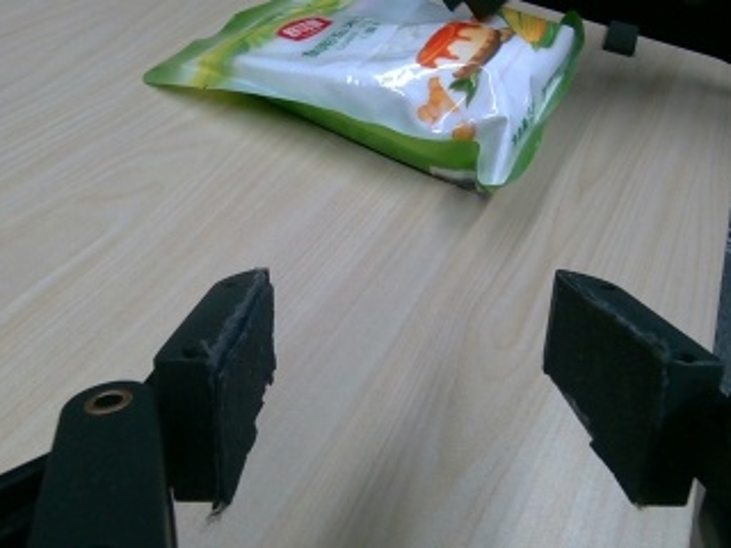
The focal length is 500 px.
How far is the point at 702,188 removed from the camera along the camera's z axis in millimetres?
246

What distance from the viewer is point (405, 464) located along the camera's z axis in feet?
0.499

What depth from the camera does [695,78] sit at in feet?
1.040

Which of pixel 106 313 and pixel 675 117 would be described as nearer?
pixel 106 313

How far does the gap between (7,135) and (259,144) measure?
0.120 meters

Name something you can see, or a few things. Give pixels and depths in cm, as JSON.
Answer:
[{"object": "pouch", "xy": [387, 58], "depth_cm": 23.3}]

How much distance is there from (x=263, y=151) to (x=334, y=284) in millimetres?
88

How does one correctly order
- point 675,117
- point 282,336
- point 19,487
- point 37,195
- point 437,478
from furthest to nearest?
point 675,117, point 37,195, point 282,336, point 437,478, point 19,487

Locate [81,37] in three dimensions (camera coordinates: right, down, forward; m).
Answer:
(-0.172, -0.143, 0.299)

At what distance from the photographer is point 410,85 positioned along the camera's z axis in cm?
22.2

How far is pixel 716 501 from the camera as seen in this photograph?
0.216 ft

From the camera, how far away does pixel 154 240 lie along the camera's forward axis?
0.662 ft

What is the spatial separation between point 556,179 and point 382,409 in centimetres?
15.0

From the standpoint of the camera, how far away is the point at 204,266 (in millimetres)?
195

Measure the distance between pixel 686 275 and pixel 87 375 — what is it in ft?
0.771

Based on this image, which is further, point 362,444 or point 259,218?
point 259,218

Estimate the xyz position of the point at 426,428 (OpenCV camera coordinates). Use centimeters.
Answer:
(1.9, 5.0, 16.0)

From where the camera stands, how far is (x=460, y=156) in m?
0.217
